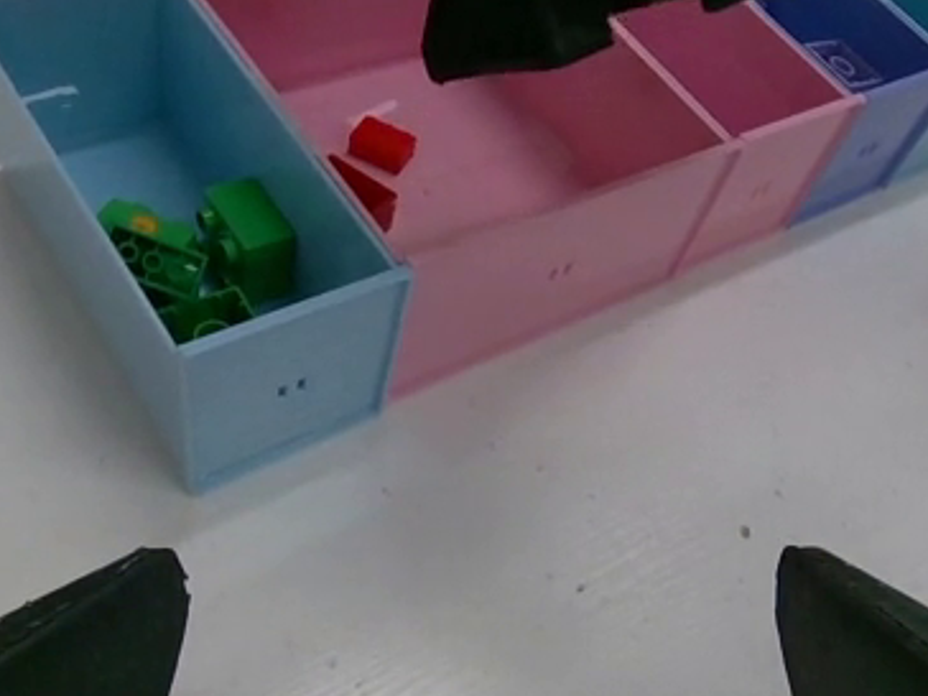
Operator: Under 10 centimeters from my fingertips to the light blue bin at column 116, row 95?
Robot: No.
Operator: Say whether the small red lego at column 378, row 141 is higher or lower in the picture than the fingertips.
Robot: Higher.
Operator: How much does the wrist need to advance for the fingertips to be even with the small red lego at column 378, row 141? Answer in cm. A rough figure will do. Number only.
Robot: 28
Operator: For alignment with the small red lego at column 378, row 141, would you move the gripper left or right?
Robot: left
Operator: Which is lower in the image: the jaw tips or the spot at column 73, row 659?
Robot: The spot at column 73, row 659.
